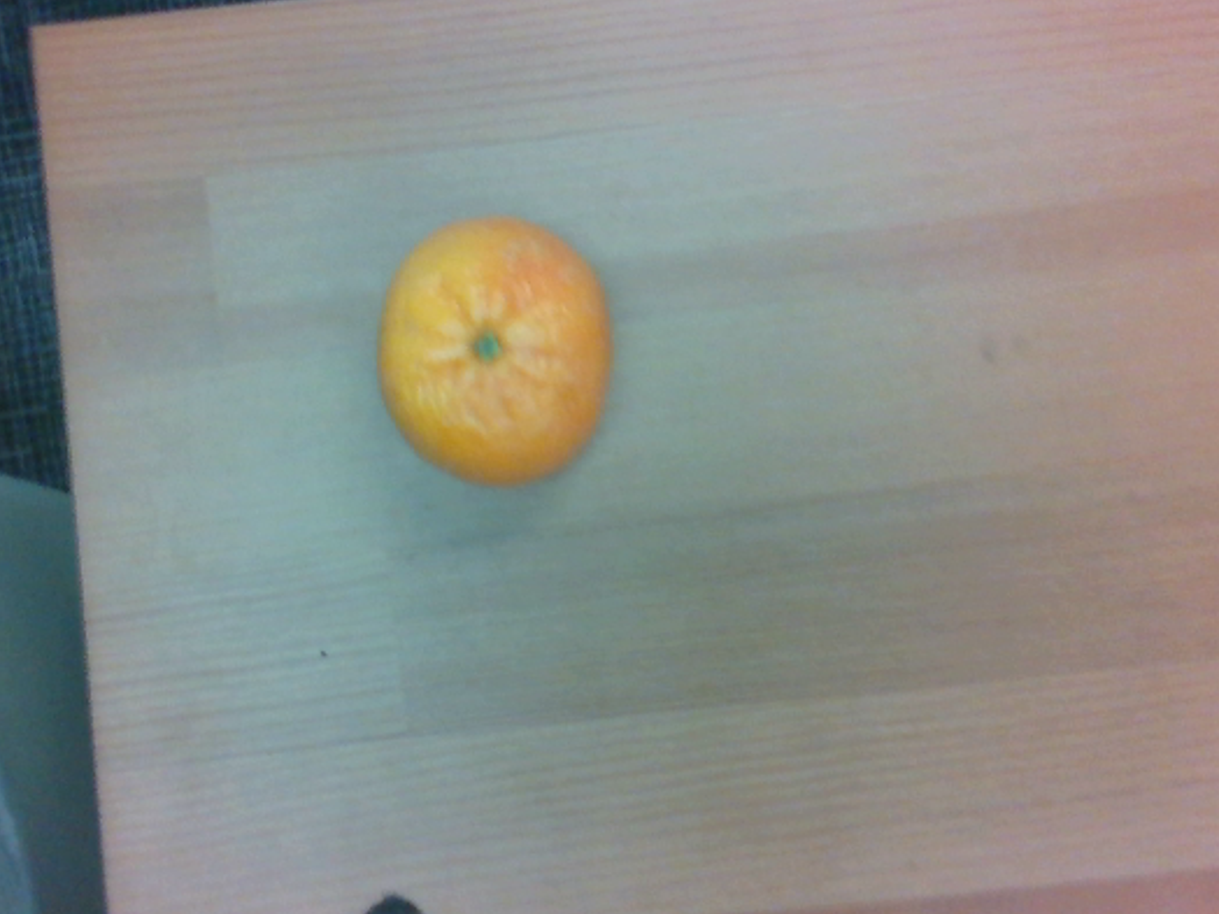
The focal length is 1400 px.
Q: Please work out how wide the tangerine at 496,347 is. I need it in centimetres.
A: 4.6 centimetres.
